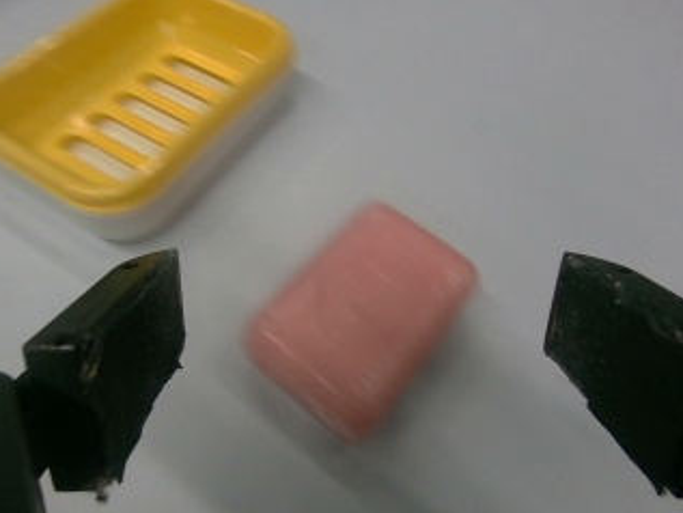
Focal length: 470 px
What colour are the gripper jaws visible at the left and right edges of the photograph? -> The gripper jaws are black.
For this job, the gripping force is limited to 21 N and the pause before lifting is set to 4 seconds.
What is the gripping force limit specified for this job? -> The gripping force limit is 21 N.
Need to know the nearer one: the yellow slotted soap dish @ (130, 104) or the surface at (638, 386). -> The surface at (638, 386)
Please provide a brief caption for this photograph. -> Soap bar and slotted dish between gripper jaws
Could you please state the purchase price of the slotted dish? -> The purchase price of the dish cannot be determined from the photograph.
